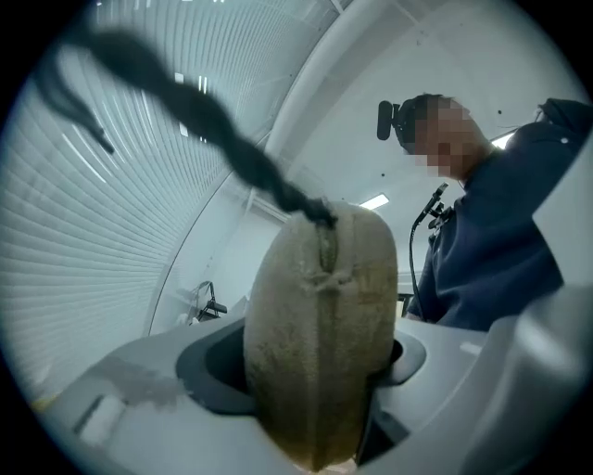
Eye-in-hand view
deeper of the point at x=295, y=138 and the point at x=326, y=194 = point at x=326, y=194
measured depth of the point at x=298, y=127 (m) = 1.88
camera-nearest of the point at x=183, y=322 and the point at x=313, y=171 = point at x=183, y=322
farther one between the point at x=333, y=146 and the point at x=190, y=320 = point at x=333, y=146
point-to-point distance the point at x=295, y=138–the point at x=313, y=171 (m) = 0.72
